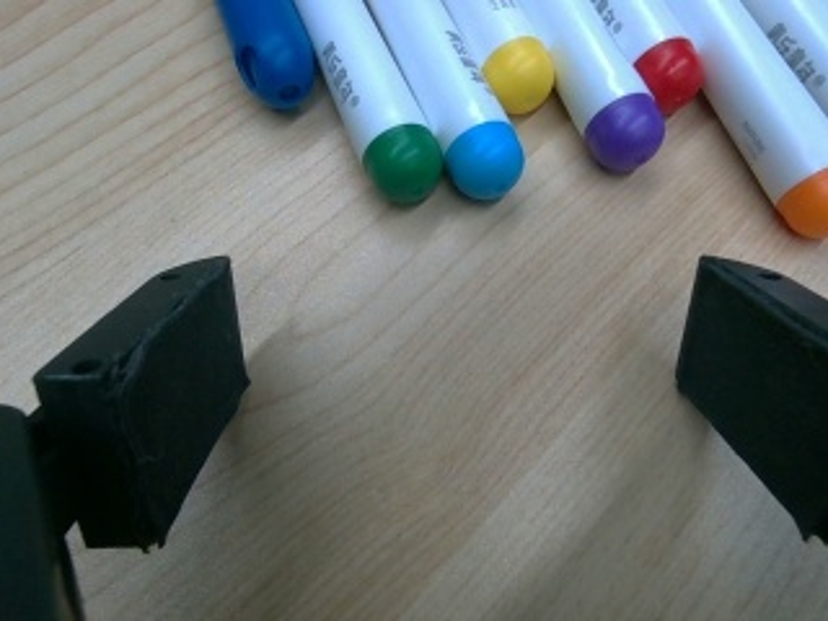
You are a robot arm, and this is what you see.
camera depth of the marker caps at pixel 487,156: 11 cm.
